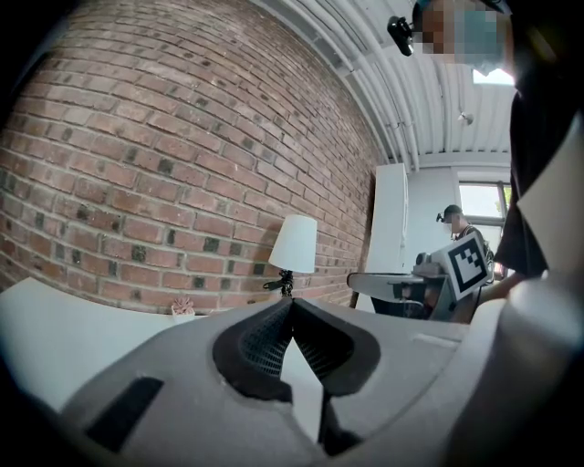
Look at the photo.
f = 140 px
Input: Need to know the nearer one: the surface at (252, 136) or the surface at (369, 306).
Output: The surface at (252, 136) is the nearer one.
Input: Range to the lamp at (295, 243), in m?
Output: 0.411 m, roughly.
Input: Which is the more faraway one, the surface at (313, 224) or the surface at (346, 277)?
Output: The more distant is the surface at (346, 277).
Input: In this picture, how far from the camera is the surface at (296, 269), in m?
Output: It's 0.396 m away.
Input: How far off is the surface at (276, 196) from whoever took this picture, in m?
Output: The camera is 0.509 m from the surface at (276, 196).
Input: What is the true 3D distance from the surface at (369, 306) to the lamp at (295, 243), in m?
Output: Somewhere around 0.997 m.
